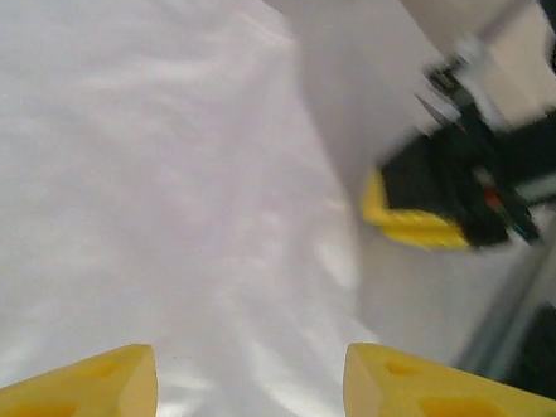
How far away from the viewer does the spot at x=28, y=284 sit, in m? about 0.240 metres
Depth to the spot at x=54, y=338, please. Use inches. about 9.3 inches
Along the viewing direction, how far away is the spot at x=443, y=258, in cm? about 42.9 centimetres
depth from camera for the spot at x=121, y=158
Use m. about 0.296 metres
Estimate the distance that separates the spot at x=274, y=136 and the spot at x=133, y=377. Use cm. about 30.8 centimetres
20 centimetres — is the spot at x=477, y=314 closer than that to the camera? no
